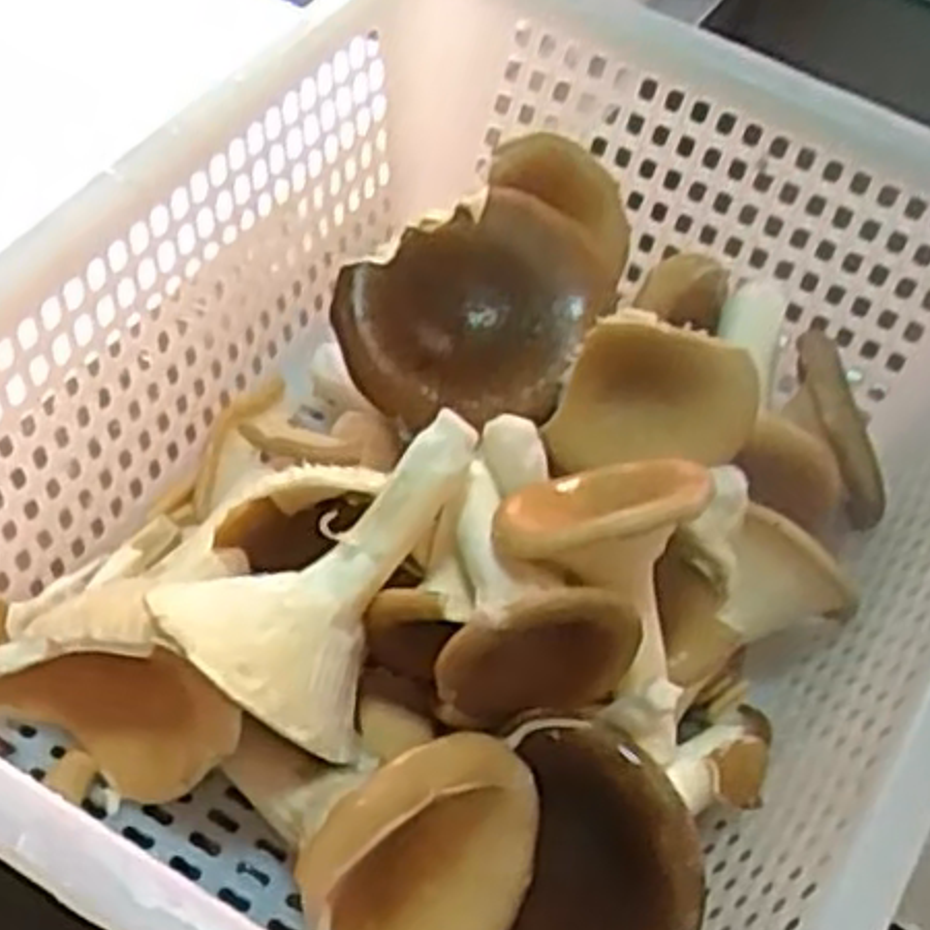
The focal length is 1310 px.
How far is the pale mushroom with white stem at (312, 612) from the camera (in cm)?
38.1
